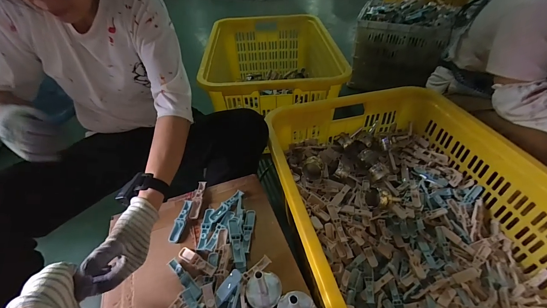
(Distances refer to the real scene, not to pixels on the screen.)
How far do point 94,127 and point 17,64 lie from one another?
20.8 cm

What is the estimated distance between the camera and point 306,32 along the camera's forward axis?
1593 millimetres

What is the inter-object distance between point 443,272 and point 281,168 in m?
0.48

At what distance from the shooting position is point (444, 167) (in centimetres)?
85.3

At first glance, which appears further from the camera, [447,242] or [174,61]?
[447,242]

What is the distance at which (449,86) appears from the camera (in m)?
1.02

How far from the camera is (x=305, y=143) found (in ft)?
2.83

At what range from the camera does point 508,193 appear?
693 mm

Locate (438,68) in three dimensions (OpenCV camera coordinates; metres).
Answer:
(0.691, -0.359, 1.097)

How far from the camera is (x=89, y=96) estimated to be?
2.156 ft

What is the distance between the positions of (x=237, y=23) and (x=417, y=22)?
1.01 metres

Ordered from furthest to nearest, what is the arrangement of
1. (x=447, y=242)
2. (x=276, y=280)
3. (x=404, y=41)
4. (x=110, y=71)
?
(x=404, y=41) > (x=447, y=242) > (x=110, y=71) > (x=276, y=280)

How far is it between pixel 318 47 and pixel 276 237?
53.48 inches

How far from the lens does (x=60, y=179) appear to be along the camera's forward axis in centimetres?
66.3

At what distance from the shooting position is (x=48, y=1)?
0.47 m

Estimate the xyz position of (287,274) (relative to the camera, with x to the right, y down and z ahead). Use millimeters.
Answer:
(26, 222, 483)

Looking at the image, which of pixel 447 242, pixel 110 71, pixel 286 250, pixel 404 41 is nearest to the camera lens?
pixel 286 250

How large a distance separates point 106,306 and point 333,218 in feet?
1.64

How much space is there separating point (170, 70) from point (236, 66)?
1.12 meters

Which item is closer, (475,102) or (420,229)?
(420,229)

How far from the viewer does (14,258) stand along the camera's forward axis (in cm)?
56.0

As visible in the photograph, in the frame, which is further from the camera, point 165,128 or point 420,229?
point 420,229

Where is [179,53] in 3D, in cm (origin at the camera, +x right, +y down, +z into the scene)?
(-22.2, -23.7, 61.6)
